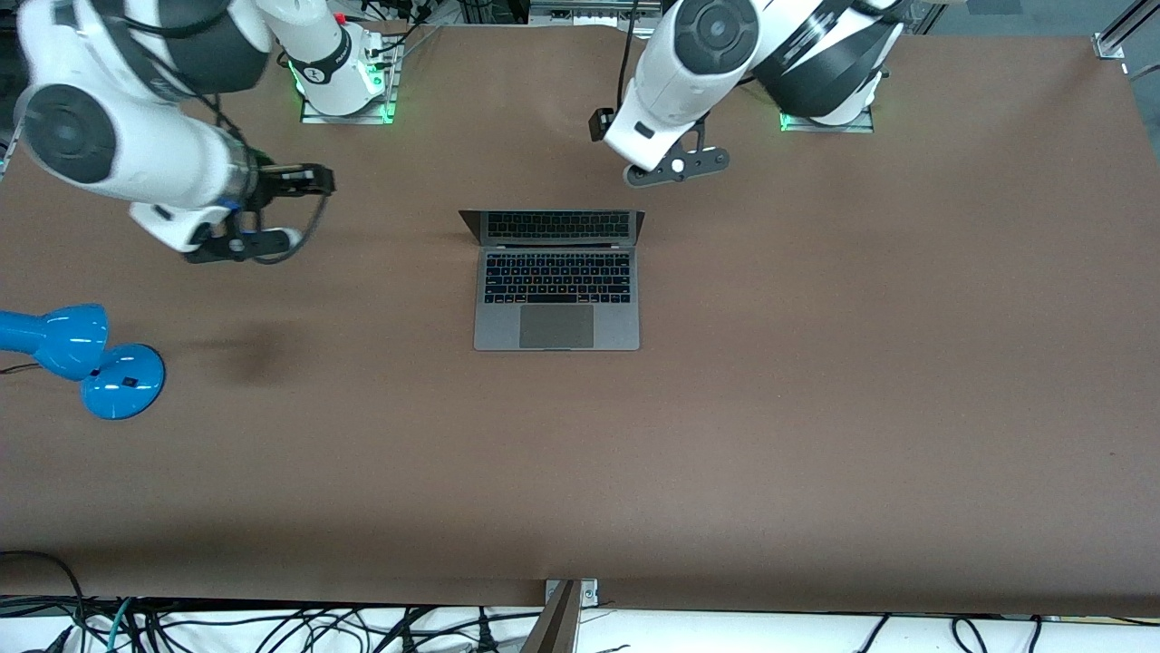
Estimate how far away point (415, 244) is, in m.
1.156
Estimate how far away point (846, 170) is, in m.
1.212
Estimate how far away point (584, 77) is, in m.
1.273
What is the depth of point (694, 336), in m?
1.102
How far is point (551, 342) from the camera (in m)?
1.090
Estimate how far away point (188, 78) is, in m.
0.491
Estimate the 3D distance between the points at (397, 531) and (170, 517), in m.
0.388
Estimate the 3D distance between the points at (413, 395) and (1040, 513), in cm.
109.9
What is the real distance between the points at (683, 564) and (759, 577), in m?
0.125
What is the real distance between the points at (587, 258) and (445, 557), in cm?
58.9
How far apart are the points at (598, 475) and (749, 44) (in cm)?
73.9
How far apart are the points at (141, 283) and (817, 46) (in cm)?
123.3
